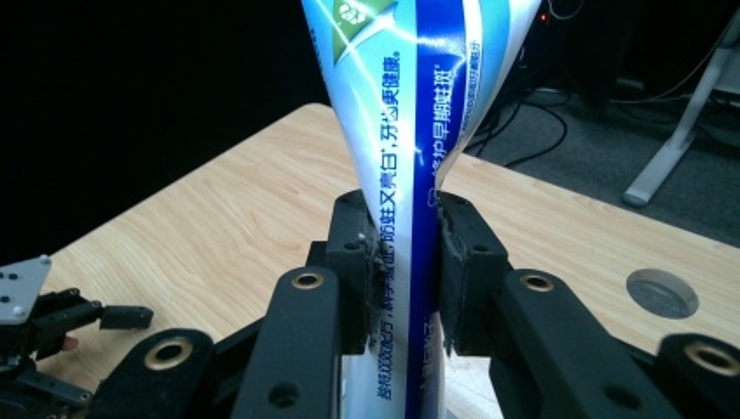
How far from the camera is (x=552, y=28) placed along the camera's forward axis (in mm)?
1645

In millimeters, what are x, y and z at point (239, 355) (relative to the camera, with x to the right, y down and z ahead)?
(-23, 26, 67)

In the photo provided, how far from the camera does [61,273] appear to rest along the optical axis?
16.62 inches

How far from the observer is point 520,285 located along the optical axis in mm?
71

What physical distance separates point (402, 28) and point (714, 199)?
62.01 inches

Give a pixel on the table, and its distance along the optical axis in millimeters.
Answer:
(217, 217), 456 millimeters

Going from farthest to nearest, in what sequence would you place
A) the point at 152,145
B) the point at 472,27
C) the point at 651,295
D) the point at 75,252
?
the point at 152,145
the point at 75,252
the point at 651,295
the point at 472,27

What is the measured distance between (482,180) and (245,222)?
0.918 ft

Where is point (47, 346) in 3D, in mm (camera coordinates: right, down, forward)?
(-265, 113, 311)

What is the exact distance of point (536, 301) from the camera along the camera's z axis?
0.066 m

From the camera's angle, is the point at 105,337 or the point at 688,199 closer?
the point at 105,337

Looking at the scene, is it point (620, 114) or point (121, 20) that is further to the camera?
point (620, 114)

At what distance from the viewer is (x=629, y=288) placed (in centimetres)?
32.3

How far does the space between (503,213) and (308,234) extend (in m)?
0.209

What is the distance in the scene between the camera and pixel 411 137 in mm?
81

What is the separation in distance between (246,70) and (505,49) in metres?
0.803

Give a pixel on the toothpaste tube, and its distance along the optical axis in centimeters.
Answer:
[419, 112], 7.9 centimeters

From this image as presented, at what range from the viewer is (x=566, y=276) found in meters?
0.334

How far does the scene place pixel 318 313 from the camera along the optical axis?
6.3 centimetres
